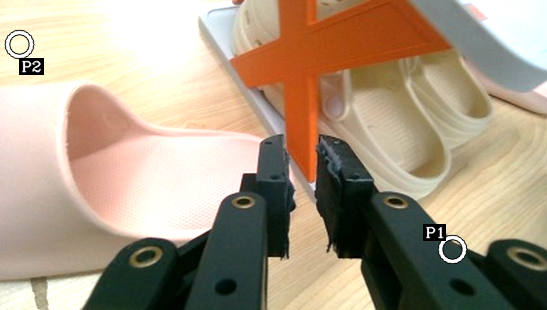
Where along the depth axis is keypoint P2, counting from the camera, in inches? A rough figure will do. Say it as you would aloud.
Nine inches

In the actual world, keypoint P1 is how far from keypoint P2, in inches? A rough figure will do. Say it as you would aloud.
Thirteen inches

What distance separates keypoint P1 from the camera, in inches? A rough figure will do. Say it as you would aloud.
Two inches

